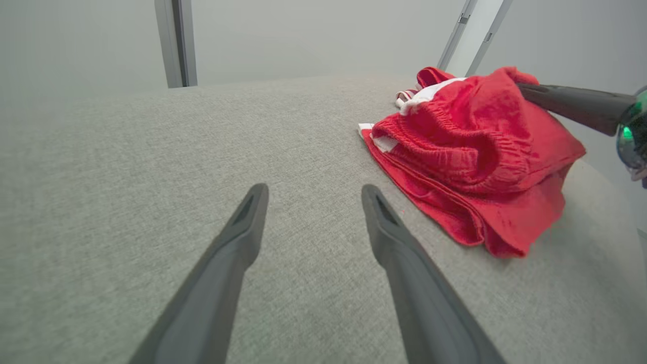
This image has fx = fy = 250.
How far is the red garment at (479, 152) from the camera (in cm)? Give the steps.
Real span ~ 13.0 cm
Endpoints: (437, 92), (537, 236)
Span in pixels = sqrt((537 - 437)**2 + (236 - 92)**2) = 175 px
Distance = focal length * real span / span in pixels = 250 * 13.0 / 175 = 18.6 cm
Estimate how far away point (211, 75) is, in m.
0.575
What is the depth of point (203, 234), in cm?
13.2
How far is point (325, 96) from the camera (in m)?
0.318
